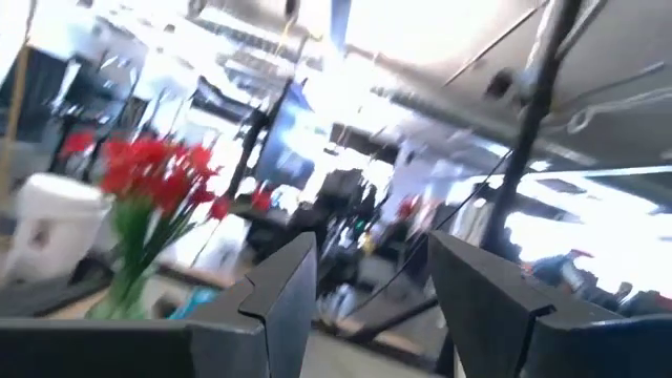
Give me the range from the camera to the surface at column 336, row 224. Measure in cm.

58.7cm

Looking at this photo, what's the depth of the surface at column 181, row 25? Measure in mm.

3956mm

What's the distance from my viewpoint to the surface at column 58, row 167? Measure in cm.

321.9cm

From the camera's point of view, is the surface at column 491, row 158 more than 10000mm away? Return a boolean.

False

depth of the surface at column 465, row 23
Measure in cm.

297.9cm

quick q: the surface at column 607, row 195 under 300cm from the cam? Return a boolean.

False

